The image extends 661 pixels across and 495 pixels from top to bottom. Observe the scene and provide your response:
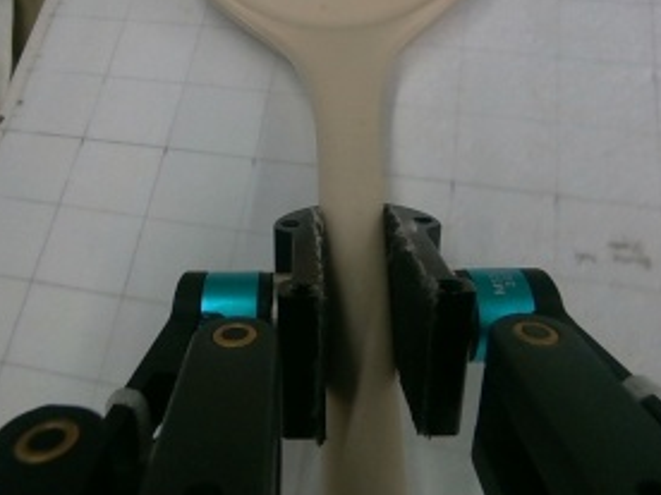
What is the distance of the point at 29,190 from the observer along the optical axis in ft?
0.421

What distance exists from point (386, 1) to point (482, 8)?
2.8cm

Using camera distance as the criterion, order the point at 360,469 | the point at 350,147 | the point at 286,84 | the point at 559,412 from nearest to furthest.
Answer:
the point at 559,412 < the point at 360,469 < the point at 350,147 < the point at 286,84

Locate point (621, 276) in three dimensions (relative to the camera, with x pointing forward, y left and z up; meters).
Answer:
(0.118, -0.063, -0.006)

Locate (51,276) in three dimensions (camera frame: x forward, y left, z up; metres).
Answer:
(0.121, 0.067, -0.007)

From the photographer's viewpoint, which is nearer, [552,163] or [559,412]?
[559,412]

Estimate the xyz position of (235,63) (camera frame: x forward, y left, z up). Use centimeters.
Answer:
(13.8, 2.6, 5.0)

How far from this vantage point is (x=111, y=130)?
13.3cm

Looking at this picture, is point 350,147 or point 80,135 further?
point 80,135

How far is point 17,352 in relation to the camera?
0.115 meters

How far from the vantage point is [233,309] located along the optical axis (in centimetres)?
7.8

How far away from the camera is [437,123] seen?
131 mm

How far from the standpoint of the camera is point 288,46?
0.405 feet

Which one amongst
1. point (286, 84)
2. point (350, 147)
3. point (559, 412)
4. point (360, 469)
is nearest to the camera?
point (559, 412)

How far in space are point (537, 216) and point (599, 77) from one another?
0.043 m

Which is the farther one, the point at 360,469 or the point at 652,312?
the point at 652,312

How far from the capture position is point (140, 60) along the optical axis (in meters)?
0.140

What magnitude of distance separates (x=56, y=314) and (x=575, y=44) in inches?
5.76

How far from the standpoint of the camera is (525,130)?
0.425 feet

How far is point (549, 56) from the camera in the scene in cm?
13.6

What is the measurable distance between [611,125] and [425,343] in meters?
0.090

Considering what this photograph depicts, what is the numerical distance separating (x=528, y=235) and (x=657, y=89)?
52mm
